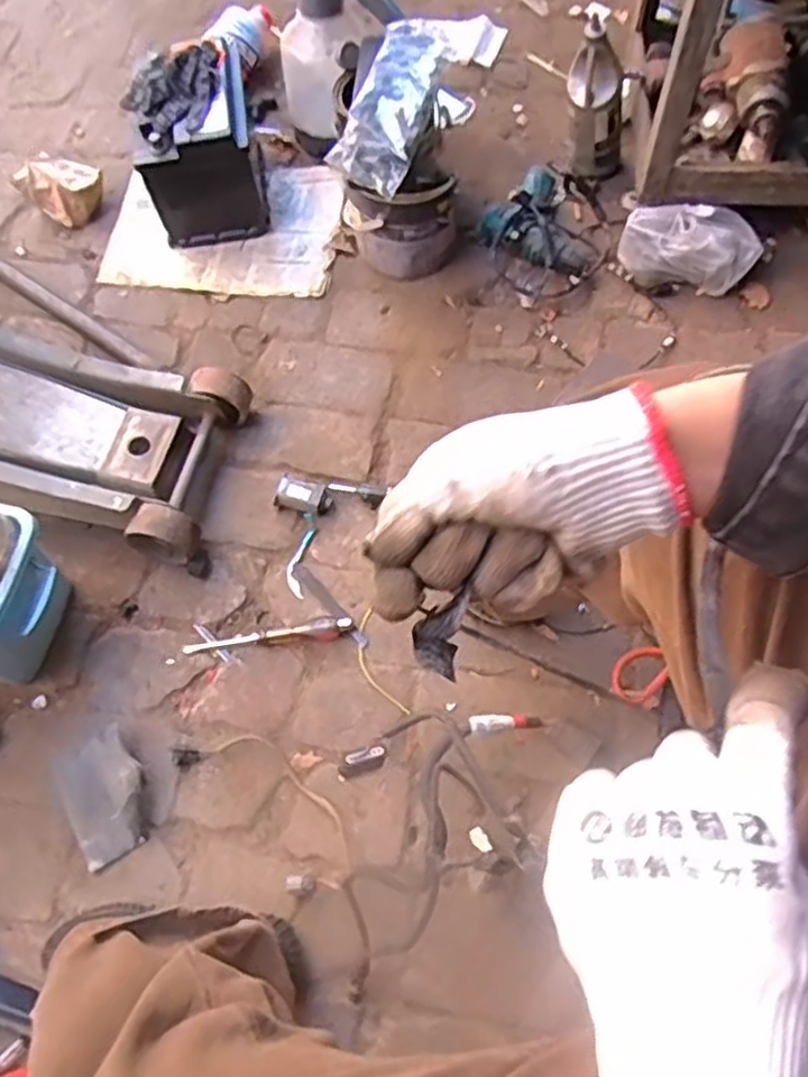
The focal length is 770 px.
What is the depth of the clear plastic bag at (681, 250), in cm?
114.1
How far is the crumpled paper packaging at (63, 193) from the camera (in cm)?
123.3
